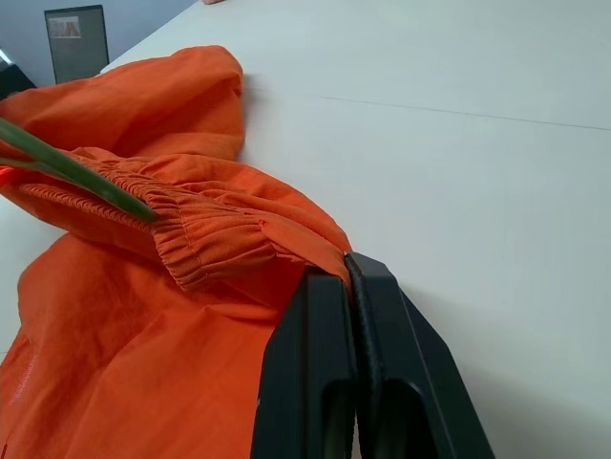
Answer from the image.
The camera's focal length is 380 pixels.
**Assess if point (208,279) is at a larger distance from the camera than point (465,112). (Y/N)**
N

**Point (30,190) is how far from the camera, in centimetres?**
14.8

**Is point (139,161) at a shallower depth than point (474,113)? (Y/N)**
Y

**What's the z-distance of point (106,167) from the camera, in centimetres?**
15.3

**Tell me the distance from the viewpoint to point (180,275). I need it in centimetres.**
10.2

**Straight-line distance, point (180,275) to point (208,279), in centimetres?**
0.8

